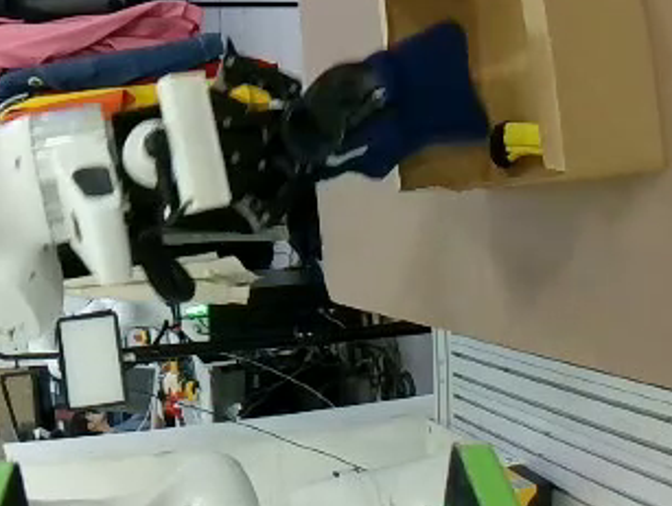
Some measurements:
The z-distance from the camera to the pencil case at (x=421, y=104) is 22.1 inches.
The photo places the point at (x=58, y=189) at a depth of 18.6 inches.
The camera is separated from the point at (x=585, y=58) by 18.0 inches.
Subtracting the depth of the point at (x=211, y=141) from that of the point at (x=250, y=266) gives 67.3 inches.
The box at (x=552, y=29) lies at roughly 17.7 inches from the camera.
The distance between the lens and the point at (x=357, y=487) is 38.2 inches.
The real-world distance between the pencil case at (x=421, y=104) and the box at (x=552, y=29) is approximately 5.3 inches.
